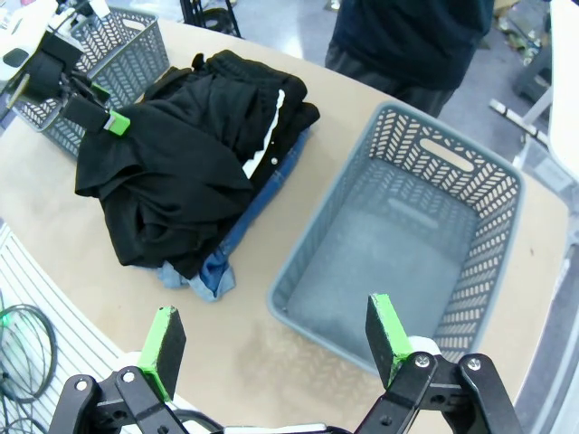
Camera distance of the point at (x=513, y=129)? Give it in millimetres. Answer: 1554
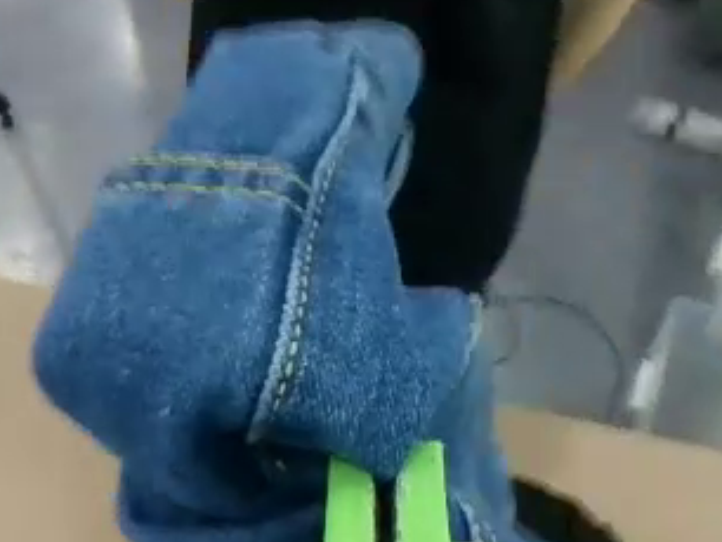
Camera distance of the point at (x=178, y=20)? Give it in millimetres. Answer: 2092
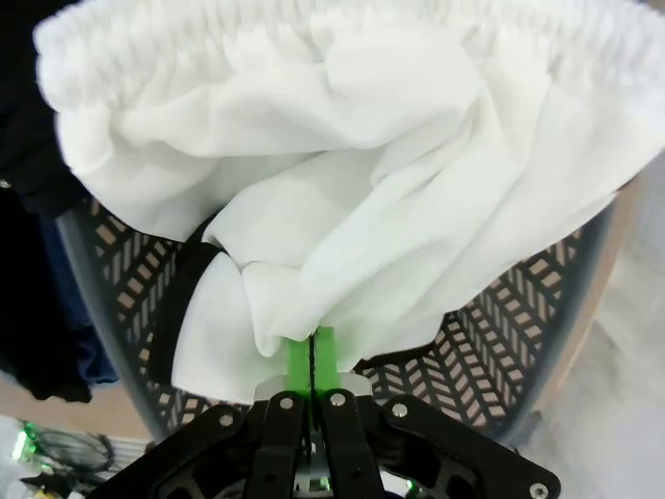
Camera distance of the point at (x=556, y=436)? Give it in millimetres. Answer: 1463
